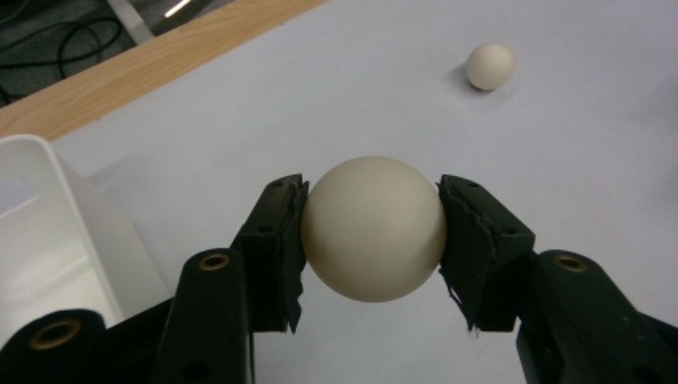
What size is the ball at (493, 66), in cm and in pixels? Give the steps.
Real span ≈ 3.9 cm
Edge pixels: (466, 66), (514, 66)
Span in pixels = 514 − 466 = 48 px
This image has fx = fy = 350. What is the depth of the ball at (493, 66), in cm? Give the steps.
Depth = focal length × real span / span in pixels = 350 × 3.9 / 48 = 28.4 cm
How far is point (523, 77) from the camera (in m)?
0.327
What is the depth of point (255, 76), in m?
0.329
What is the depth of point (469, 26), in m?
0.362
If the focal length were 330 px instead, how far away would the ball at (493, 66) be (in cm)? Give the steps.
Depth = focal length × real span / span in pixels = 330 × 3.9 / 48 = 26.8 cm
